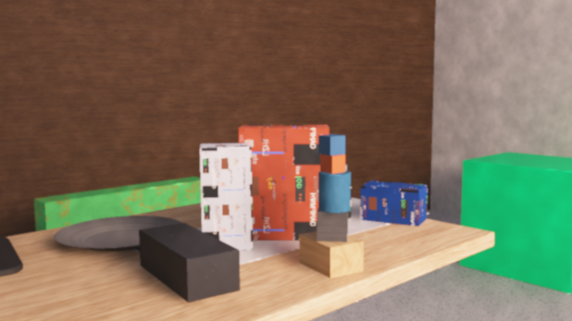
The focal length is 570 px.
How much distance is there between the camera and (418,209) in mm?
1125

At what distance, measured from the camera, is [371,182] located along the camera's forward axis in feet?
3.963

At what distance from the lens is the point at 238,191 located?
963 millimetres

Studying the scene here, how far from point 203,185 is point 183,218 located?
289mm

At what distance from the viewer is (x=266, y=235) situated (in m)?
1.040

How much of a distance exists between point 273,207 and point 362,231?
0.192 meters

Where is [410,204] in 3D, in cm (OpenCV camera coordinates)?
(24.9, 8.9, 113.2)

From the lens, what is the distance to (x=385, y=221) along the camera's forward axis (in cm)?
116.1

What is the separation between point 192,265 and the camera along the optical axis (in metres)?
0.746

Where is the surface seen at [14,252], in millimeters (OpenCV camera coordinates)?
(-453, 153, 953)

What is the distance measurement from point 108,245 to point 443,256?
584 mm

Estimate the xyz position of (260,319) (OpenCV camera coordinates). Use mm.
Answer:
(-31, 196, 701)

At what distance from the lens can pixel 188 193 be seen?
2.813 m

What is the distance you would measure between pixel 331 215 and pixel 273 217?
0.199m

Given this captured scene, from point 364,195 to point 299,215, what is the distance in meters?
0.200

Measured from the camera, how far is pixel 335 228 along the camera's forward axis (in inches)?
33.93

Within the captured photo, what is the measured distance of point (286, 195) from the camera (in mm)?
1028
